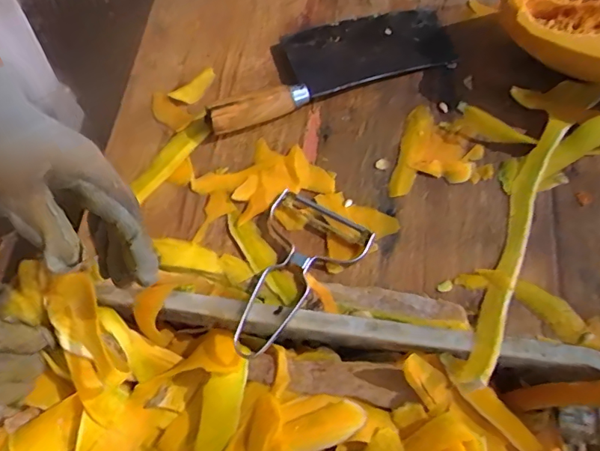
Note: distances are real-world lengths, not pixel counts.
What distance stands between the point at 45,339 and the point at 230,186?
0.204 meters

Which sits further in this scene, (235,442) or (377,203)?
(377,203)

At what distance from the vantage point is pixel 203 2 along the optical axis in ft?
1.800

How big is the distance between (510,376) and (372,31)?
13.99 inches

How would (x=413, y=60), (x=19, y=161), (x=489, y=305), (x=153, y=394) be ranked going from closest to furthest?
(x=19, y=161)
(x=489, y=305)
(x=153, y=394)
(x=413, y=60)

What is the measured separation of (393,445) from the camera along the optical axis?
0.372m

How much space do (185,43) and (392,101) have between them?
9.08 inches

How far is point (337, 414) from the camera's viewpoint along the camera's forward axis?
39.2cm

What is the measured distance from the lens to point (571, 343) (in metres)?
0.367

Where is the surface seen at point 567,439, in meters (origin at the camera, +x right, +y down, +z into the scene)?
(0.222, 0.178, 0.412)

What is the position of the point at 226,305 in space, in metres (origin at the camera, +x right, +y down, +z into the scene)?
(-0.061, 0.066, 0.411)

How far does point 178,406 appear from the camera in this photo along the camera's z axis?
0.432 meters

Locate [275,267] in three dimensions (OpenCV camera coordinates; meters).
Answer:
(-0.021, 0.036, 0.419)

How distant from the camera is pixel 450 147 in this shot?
17.65 inches

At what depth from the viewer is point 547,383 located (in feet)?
1.284

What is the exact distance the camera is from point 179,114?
1.632 ft

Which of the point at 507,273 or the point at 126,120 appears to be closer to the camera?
the point at 507,273

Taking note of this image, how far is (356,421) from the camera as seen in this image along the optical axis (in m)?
0.385

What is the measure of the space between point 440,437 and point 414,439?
2.0 cm

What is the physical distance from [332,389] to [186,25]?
40.6cm

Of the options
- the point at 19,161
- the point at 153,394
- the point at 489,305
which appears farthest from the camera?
the point at 153,394

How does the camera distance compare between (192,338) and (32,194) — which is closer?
(32,194)

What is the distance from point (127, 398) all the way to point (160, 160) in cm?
21.9
